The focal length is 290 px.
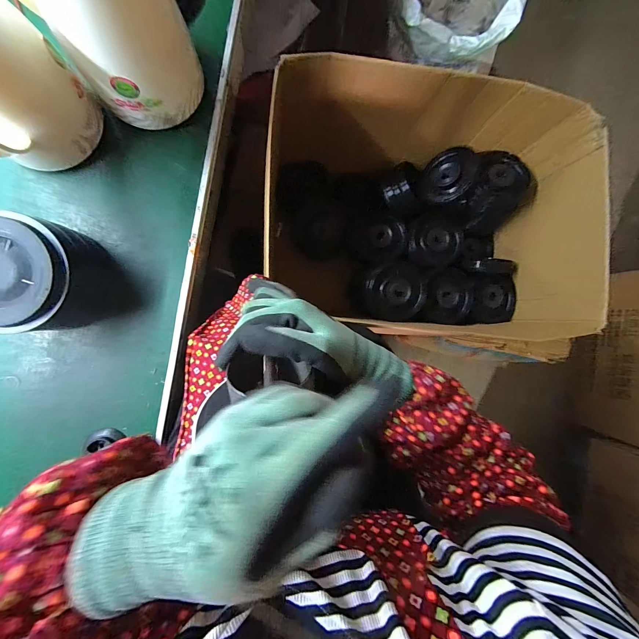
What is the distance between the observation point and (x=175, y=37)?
37.4 cm

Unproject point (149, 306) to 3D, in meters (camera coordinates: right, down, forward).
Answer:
(-0.270, -0.020, 0.466)

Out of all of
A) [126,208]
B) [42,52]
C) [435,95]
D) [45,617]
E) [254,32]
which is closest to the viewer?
[45,617]

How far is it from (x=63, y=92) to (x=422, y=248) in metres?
0.77

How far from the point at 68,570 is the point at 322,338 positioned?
0.20 meters

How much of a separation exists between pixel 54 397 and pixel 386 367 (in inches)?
19.57

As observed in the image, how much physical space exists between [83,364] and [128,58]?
1.352ft

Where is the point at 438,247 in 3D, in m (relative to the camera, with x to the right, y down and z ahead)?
(0.337, -0.203, 0.830)

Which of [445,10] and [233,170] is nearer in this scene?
[233,170]

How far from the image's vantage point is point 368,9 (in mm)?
1198

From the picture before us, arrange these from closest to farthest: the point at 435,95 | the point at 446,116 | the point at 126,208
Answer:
the point at 126,208 → the point at 435,95 → the point at 446,116

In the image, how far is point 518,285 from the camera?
2.974 ft

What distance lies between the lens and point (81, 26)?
0.32 m

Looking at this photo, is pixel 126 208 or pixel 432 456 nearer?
pixel 432 456

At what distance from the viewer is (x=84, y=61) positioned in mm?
348

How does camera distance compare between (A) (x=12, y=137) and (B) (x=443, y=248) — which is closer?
(A) (x=12, y=137)

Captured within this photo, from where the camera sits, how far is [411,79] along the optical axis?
0.58 m

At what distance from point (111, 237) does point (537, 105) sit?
87.8 centimetres

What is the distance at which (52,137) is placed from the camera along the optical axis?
0.39 m

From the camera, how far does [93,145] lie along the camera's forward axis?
43.4 cm

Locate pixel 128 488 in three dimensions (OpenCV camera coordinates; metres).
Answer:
(-0.118, 0.104, 0.181)

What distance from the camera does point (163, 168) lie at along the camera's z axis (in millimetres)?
458

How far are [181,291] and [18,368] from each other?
256mm
